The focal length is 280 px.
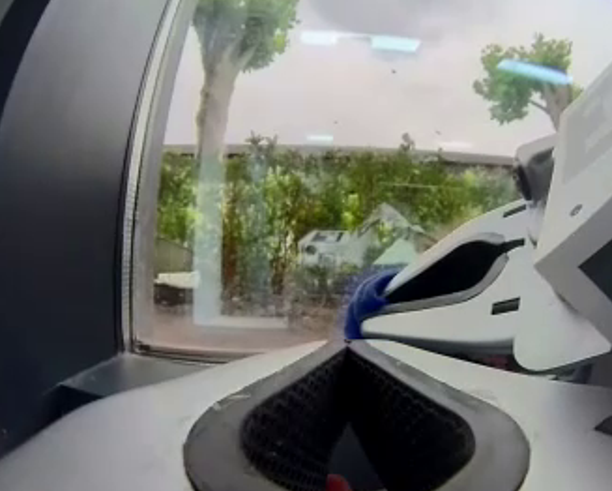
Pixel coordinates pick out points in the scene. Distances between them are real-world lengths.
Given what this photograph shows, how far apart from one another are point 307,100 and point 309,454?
280mm

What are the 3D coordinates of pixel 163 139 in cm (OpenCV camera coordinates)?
(-13.9, -9.8, 24.9)

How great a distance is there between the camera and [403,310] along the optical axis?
0.443ft

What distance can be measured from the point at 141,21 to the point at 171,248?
0.203 m

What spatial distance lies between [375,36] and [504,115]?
0.604 ft

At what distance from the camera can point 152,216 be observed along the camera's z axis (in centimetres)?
24.8

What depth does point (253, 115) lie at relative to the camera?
0.849 feet

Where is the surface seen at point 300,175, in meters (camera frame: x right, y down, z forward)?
(-0.006, -0.067, 0.266)

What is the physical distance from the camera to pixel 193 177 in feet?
0.844

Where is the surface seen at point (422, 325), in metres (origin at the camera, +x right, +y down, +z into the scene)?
(0.049, 0.036, 0.116)

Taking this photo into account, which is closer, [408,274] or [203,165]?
[408,274]

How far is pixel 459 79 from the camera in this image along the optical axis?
0.878 feet

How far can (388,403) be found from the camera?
3.35 inches

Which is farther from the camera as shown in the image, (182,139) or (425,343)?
(182,139)

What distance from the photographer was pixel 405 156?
27.1 cm

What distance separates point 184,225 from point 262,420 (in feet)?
0.735

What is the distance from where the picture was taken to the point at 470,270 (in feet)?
0.466

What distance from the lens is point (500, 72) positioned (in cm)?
26.4

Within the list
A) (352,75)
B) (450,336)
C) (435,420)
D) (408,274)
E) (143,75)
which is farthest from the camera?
(352,75)

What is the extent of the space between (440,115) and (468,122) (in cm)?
3.6

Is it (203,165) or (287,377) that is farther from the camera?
(203,165)

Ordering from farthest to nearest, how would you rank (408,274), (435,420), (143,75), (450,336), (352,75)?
(352,75) → (143,75) → (408,274) → (450,336) → (435,420)

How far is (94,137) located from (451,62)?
0.368 m
